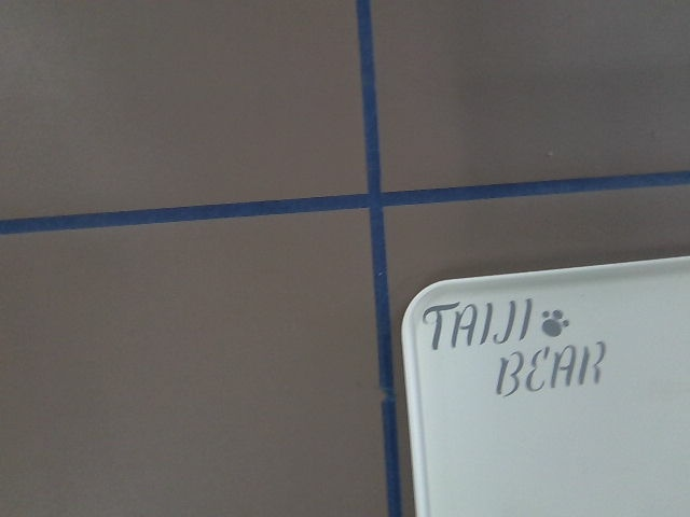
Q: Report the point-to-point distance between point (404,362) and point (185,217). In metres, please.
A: Point (185,217) lies at a distance from point (404,362) of about 0.183 m.
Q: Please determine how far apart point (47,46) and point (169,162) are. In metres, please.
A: The distance separating point (47,46) and point (169,162) is roughly 0.116 m.
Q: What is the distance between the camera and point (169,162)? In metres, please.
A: Point (169,162) lies at roughly 0.348 m from the camera.
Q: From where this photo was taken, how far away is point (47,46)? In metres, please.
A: The camera is separated from point (47,46) by 0.346 m.
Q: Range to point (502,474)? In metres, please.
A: From the lens, point (502,474) is about 0.350 m away.
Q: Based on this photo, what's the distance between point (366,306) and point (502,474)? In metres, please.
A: In the real scene, point (366,306) and point (502,474) are separated by 0.152 m, point to point.
